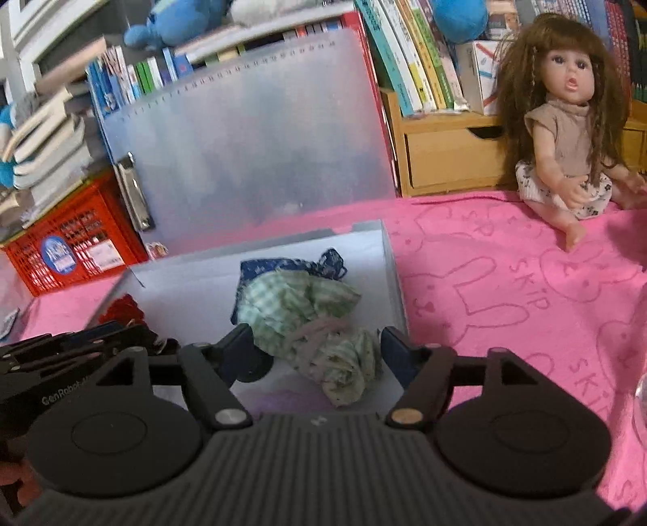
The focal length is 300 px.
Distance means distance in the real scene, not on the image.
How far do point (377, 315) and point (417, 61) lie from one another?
33.4 cm

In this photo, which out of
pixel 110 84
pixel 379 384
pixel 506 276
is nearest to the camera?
pixel 379 384

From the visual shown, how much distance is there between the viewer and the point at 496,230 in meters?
0.26

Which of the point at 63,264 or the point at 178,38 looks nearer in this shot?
the point at 178,38

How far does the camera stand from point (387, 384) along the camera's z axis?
168 mm

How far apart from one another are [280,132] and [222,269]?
0.522 feet

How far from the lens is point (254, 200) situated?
0.35 meters

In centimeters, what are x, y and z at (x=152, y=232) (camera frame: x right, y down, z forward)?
(-21.3, -3.3, 34.1)

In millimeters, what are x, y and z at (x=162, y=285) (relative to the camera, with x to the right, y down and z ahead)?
(-181, 31, 312)

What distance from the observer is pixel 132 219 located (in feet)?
1.09

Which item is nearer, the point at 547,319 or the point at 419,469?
the point at 419,469

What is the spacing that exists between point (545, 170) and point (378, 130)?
0.18m

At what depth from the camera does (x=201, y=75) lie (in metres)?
0.27

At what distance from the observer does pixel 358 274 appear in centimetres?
25.4

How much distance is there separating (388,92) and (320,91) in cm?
8.3

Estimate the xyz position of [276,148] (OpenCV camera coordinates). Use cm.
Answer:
(-4.9, -12.2, 31.7)

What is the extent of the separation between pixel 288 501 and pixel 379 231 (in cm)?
24.9

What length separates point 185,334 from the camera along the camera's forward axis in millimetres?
245

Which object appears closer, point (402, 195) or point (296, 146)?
point (296, 146)

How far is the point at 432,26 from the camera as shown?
0.29m

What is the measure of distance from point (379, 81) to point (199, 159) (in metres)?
0.24

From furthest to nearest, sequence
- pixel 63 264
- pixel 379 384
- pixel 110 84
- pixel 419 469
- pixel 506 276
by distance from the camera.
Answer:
pixel 63 264 > pixel 110 84 > pixel 506 276 > pixel 379 384 > pixel 419 469

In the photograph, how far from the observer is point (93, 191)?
31.1cm
